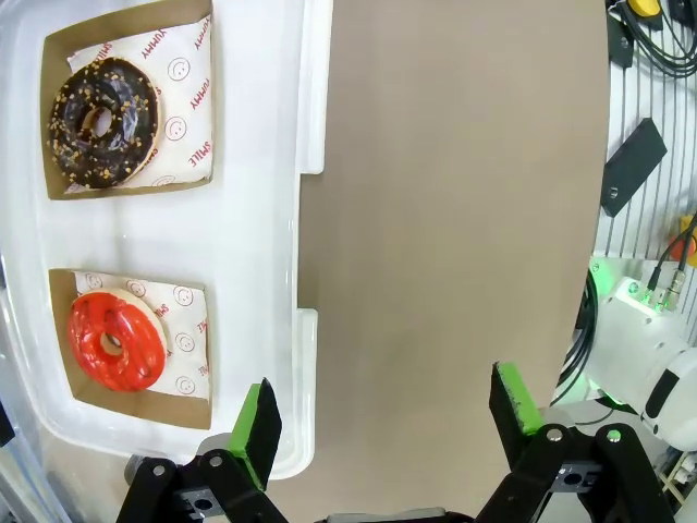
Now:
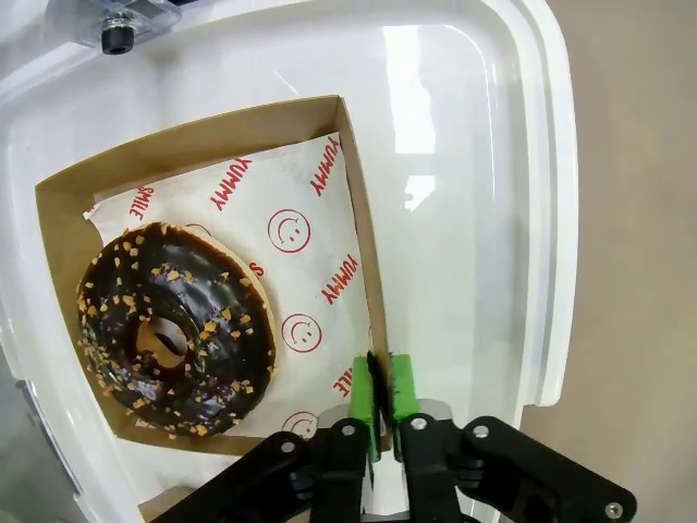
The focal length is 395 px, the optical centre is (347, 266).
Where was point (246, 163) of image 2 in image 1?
[163, 33]
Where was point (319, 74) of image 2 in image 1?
out of view
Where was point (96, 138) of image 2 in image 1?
[86, 18]
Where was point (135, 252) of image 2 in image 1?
[97, 67]
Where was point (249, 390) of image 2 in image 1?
[139, 144]
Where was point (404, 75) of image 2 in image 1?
out of view
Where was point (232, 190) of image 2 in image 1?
[153, 47]
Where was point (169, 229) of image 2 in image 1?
[117, 59]
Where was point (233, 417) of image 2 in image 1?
[126, 165]
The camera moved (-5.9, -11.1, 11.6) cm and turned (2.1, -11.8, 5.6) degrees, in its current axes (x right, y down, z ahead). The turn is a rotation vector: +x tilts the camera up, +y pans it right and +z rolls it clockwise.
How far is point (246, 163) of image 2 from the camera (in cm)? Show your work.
Same point in image 1: (163, 33)
Lens distortion: too large to triangulate
Depth ≈ 15.0 cm
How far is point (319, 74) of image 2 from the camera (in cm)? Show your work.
Same point in image 1: out of view, so can't triangulate
Depth ≈ 13.6 cm
